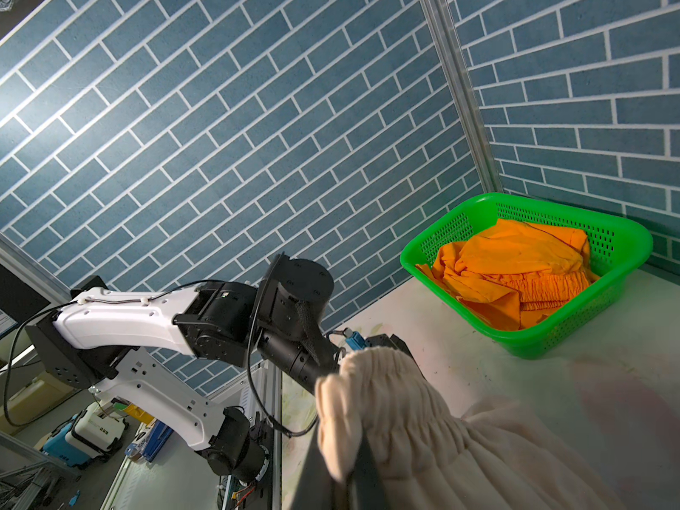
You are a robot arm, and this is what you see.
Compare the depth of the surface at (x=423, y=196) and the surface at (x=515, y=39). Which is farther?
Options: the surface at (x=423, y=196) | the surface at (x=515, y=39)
the surface at (x=423, y=196)
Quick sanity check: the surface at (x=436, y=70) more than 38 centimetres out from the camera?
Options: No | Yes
Yes
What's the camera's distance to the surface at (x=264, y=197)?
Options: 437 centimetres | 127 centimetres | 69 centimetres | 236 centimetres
69 centimetres
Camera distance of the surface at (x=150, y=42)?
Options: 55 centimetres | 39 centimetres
55 centimetres
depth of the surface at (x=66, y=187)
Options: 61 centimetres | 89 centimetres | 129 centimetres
61 centimetres
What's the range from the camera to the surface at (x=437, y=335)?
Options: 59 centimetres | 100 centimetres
59 centimetres
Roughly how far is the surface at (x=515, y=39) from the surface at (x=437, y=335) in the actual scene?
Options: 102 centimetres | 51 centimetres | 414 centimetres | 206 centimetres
51 centimetres
